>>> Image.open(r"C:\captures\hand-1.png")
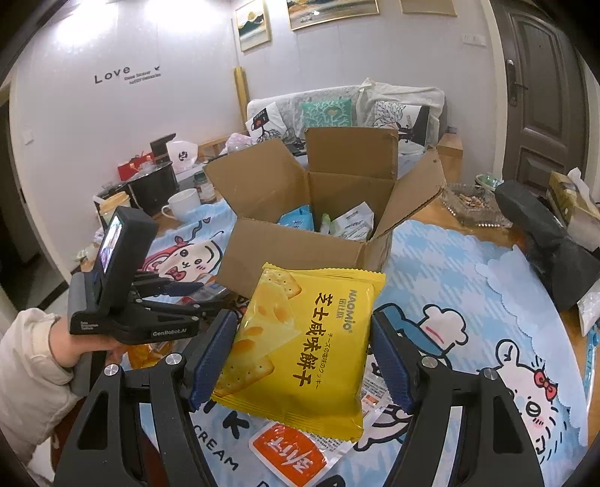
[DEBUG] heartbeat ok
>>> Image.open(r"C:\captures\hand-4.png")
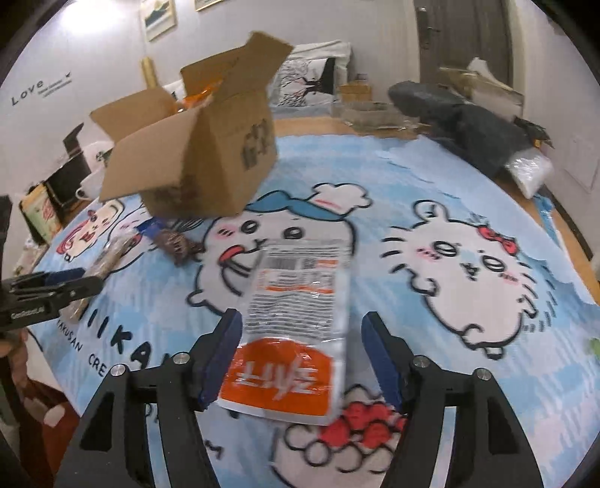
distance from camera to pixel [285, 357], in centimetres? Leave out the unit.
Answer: 11.5
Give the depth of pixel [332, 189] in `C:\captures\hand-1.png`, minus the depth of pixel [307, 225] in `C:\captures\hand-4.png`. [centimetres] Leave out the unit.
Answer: 12.8
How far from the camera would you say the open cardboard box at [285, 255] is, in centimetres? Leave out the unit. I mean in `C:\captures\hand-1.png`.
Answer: 19.0
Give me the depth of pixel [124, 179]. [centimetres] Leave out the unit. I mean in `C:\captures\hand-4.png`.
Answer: 15.2
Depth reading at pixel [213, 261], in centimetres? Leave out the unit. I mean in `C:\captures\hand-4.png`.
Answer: 18.2
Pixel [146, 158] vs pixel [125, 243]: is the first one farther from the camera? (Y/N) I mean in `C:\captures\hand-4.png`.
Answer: N
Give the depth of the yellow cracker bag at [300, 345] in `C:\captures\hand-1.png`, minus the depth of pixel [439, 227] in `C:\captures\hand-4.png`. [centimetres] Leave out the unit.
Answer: -7.0
